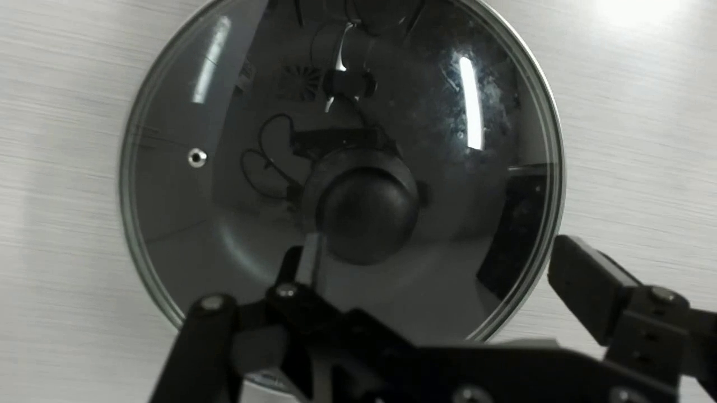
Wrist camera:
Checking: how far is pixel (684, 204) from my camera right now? 386 millimeters.
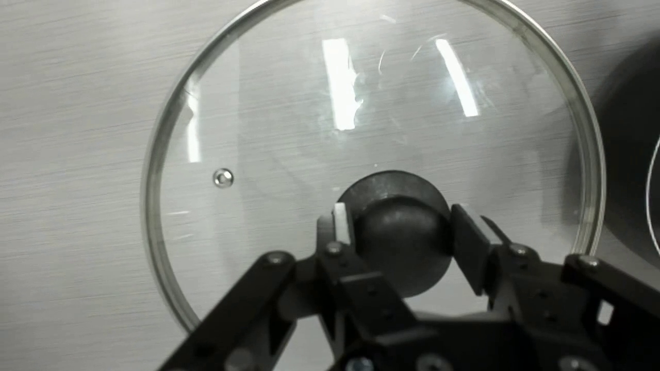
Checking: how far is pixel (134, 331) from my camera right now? 497 millimeters.
